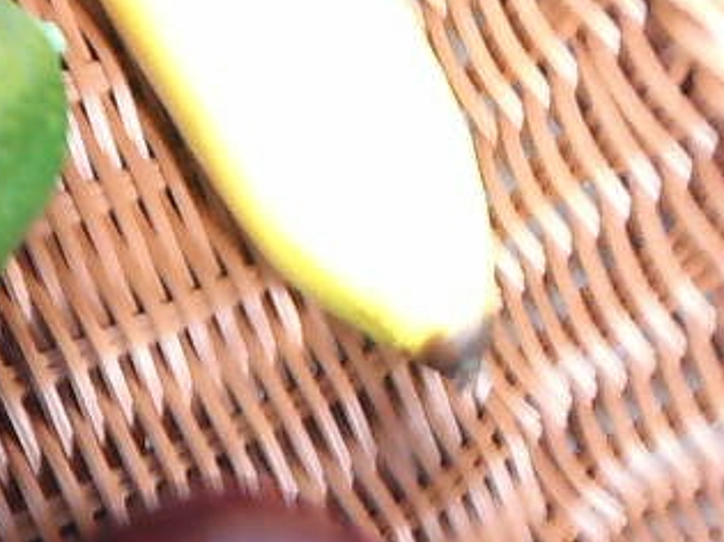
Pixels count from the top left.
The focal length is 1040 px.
Find the depth of the basket at (688, 136). A rough figure will do. -> roughly 154 mm
How far is the surface at (311, 276) from me, looking through this camera? A rough figure will do. -> roughly 150 mm
What is the distance between the basket at (688, 136) and the surface at (132, 173), measured point to point? A rough figure will do. -> roughly 86 mm
